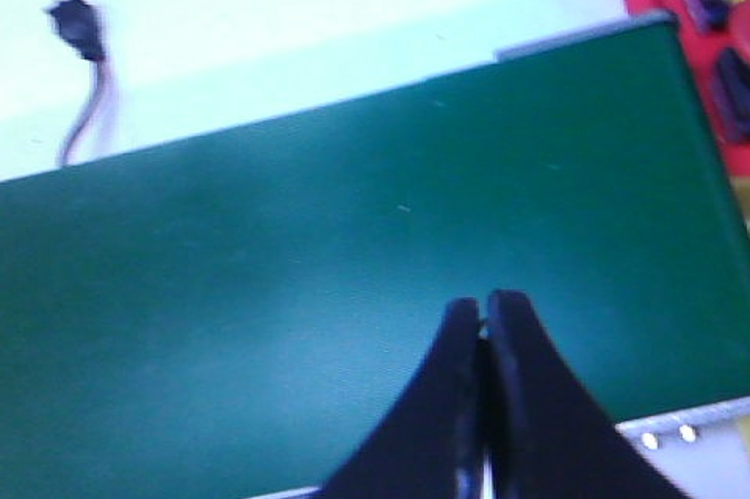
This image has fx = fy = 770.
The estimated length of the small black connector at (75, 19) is 3.7 centimetres.
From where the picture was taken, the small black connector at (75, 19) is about 43.3 centimetres away.
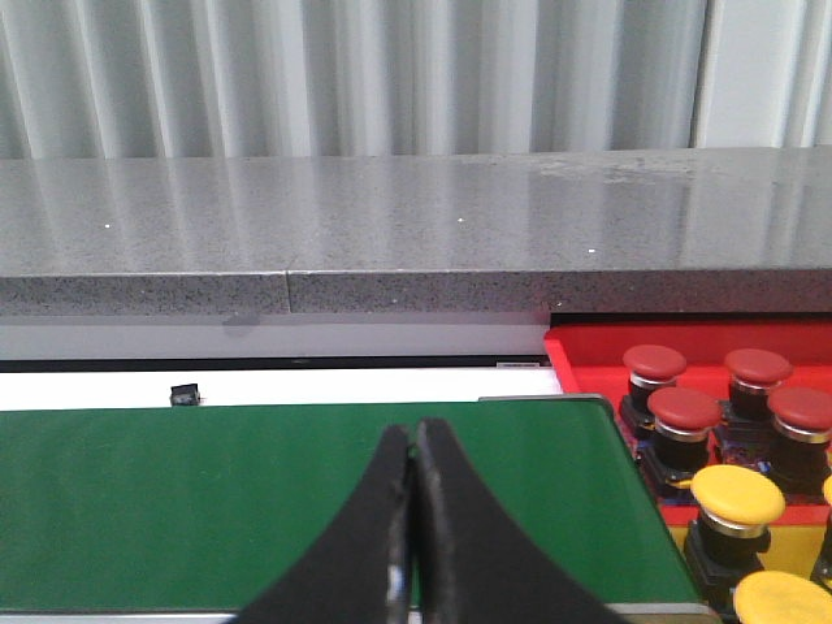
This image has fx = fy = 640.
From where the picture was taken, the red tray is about 55.3 centimetres away.
